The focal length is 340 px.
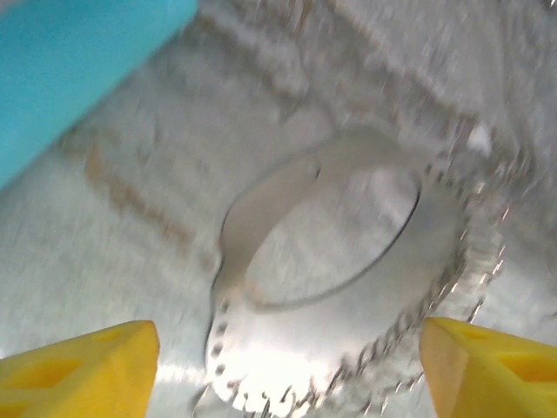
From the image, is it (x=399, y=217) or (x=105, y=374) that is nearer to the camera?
(x=105, y=374)

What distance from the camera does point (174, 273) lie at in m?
0.14

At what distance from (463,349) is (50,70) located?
12.9 cm

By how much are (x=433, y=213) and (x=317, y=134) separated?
0.09 m

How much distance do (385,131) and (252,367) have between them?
13.7 cm

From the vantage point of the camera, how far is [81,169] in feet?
0.42

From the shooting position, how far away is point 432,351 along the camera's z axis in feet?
0.28

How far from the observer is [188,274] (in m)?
0.14

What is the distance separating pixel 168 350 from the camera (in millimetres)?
143

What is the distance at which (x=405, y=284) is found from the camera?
0.19m

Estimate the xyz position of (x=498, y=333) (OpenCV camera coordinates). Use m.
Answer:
(0.050, 0.029, 0.078)

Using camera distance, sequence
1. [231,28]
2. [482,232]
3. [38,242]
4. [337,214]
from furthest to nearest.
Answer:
[482,232]
[337,214]
[231,28]
[38,242]

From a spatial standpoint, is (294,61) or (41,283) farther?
(294,61)

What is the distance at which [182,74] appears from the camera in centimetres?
14.1

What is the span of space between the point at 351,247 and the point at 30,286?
5.46 inches

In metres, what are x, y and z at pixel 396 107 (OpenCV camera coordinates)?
(0.062, -0.055, 0.185)

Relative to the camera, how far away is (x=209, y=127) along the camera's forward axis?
146 mm

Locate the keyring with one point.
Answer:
[348, 287]
